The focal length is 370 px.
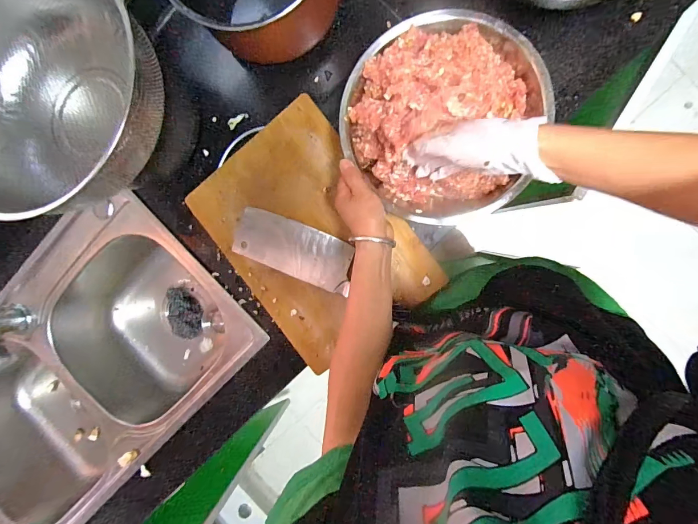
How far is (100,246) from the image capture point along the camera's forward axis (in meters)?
0.66

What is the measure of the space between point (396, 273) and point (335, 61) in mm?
362

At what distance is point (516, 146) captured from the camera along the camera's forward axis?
1.109 ft

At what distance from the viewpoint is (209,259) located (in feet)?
2.00

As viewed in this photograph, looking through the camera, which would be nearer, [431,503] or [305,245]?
[431,503]

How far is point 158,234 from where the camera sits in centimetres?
63.2

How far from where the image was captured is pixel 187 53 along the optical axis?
22.53 inches

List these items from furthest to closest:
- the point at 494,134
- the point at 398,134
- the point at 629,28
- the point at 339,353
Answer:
the point at 629,28, the point at 398,134, the point at 339,353, the point at 494,134

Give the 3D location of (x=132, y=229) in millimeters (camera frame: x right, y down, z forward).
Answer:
(-385, -58, 648)

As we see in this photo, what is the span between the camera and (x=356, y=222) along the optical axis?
455mm

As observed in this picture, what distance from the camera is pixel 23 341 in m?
0.68

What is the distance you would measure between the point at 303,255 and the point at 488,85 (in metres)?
0.34

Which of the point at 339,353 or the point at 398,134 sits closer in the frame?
the point at 339,353

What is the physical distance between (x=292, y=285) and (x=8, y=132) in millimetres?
416

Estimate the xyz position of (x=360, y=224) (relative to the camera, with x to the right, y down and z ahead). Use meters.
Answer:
(0.014, -0.047, 0.452)

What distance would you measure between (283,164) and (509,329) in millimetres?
399

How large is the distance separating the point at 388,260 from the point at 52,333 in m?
0.67

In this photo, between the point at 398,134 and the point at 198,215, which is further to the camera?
the point at 198,215

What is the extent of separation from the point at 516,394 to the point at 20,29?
0.68m

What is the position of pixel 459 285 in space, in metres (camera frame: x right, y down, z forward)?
(0.163, 0.034, 0.537)

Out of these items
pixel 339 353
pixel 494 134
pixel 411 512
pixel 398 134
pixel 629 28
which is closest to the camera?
pixel 411 512

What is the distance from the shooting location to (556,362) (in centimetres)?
25.9

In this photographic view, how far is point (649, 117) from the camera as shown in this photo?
1.15m
